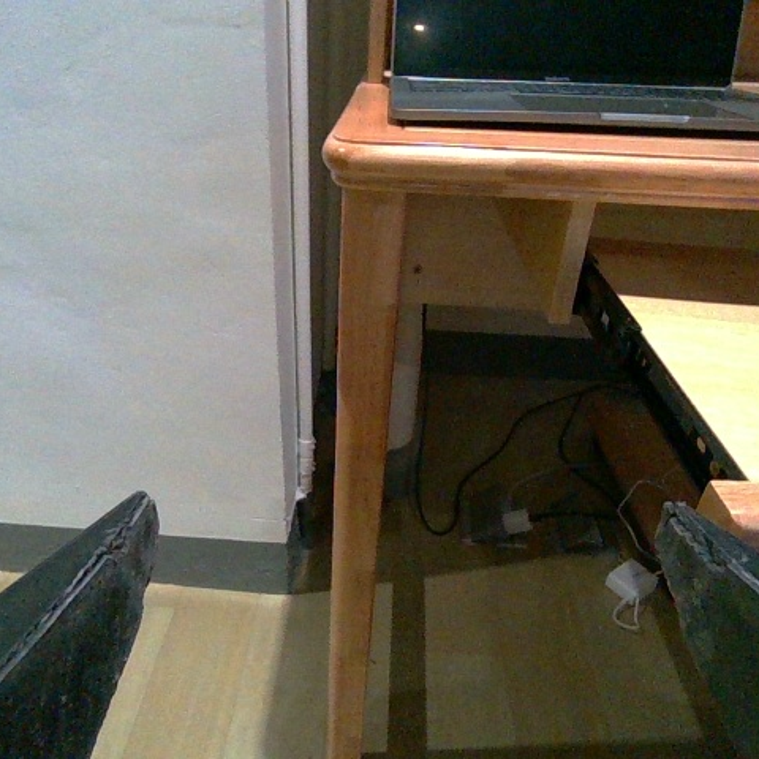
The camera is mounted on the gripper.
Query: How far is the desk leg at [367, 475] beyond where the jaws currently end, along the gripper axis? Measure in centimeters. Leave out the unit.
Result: 29.6
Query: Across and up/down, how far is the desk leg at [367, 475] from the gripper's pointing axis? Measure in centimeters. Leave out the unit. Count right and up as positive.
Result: 0.4, -22.0
